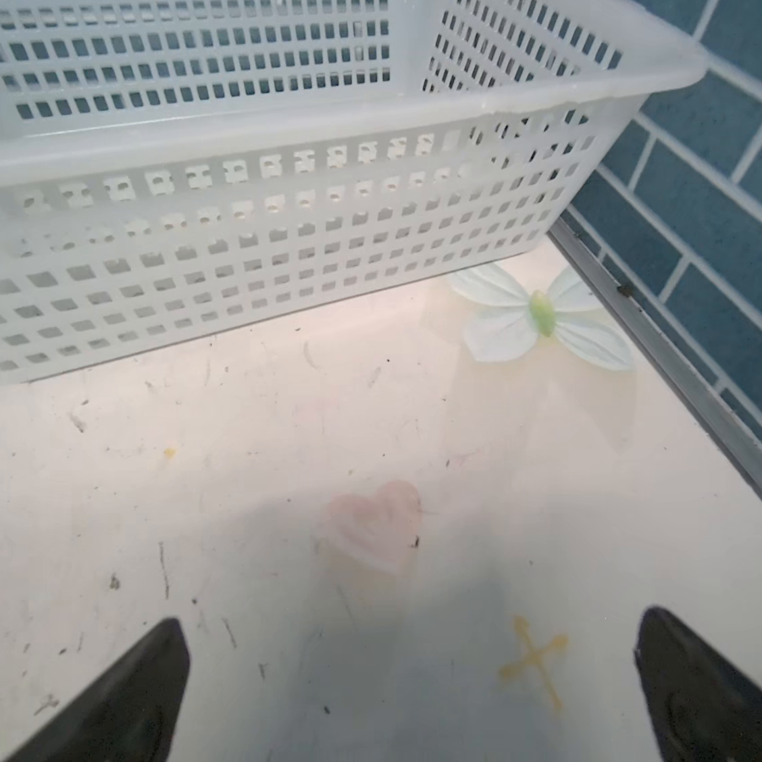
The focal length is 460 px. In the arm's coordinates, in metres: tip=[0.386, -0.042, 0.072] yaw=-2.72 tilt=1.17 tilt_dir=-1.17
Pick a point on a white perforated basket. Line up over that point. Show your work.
White perforated basket: pixel (239, 134)
Going straight down, the gripper lands at: (387, 682)
Error right in the picture ≈ -0.044 m
Error up in the picture ≈ 0.099 m
Picture right, in the arm's axes = (cos(yaw), sin(yaw)) = (cos(-2.72), sin(-2.72)) = (-0.912, -0.409)
Picture up, in the arm's axes = (-sin(yaw), cos(yaw)) = (0.409, -0.912)
Move = error right × picture right + error up × picture up = -0.044 × (-0.912, -0.409) + 0.099 × (0.409, -0.912) = (0.081, -0.072) m
Goal = tip + move = (0.386, -0.042) + (0.081, -0.072) = (0.467, -0.114) m
Distance to move = √(0.081² + (-0.072)²) = 0.108 m
Already lined up (within 0.02 m)? 0.108 ≥ 0.02, so no
